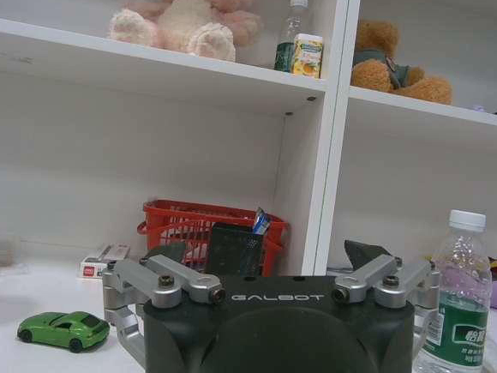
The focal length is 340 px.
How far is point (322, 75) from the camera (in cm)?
53.3
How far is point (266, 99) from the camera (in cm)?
60.2
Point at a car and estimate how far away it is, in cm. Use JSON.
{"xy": [62, 329], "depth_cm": 31.1}
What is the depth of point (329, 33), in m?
0.530
